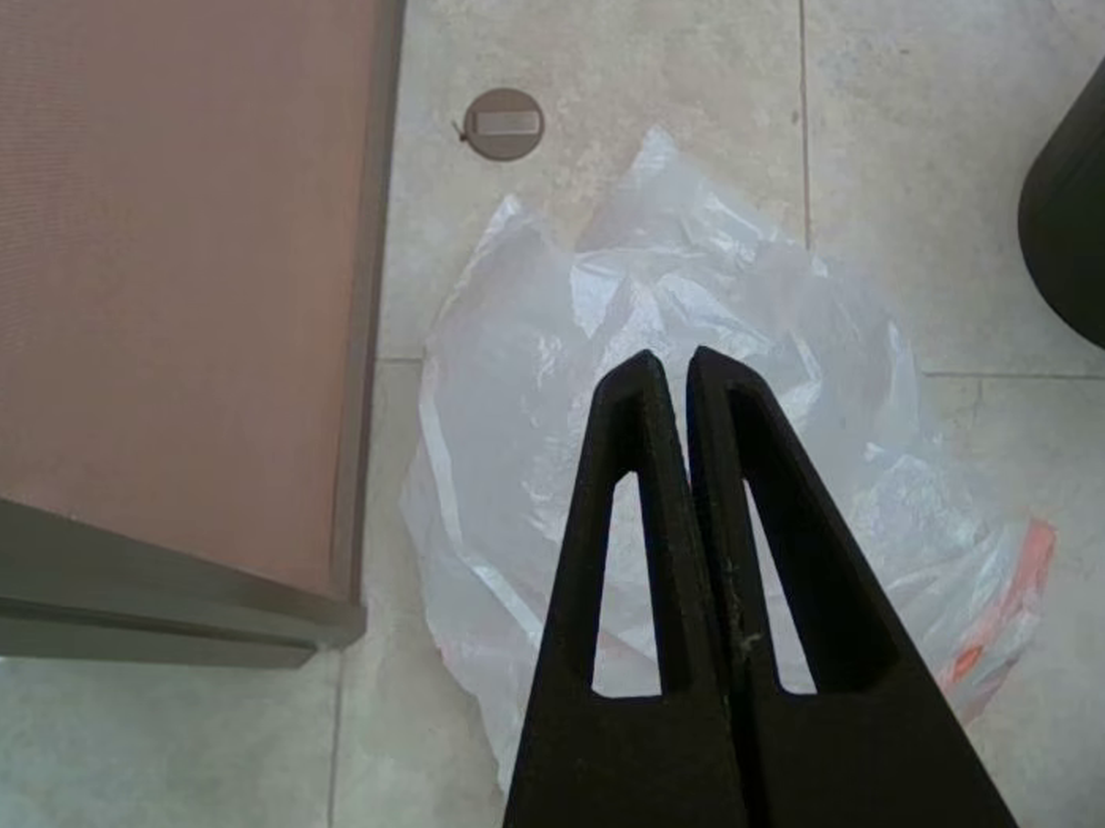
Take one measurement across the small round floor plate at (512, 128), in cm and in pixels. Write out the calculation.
True span ≈ 5.7 cm
Opposite edges: (470, 107), (538, 141)
Apparent span = √((538 - 470)² + (141 - 107)²) = 76 px
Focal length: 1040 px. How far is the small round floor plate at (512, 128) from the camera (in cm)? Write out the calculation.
Distance = focal length · true span / apparent span = 1040 · 5.7 / 76 = 78.0 cm
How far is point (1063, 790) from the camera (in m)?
0.65
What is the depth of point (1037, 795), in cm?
64.7
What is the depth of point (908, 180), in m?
0.75
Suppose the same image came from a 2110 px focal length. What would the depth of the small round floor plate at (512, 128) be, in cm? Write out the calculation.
Distance = focal length · true span / apparent span = 2110 · 5.7 / 76 = 158.2 cm
